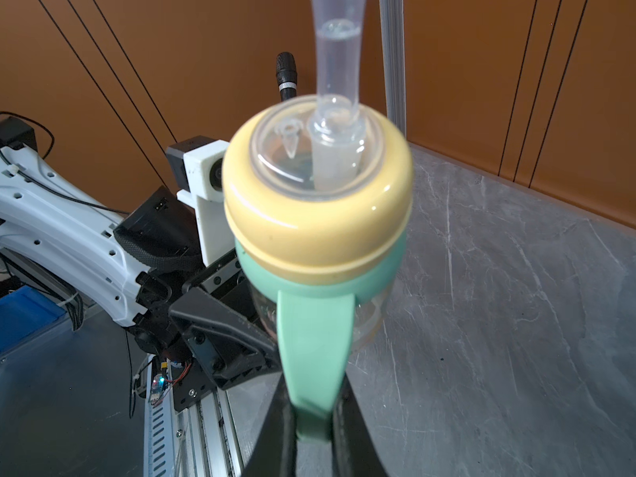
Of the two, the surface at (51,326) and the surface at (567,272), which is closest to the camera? surface at (567,272)
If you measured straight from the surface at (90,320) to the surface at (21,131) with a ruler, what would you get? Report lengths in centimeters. 53.3
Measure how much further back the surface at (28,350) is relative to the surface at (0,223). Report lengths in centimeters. 35.2
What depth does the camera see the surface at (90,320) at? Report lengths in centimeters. 65.1
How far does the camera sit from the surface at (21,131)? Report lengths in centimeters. 27.6
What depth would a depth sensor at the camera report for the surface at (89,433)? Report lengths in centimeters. 45.6
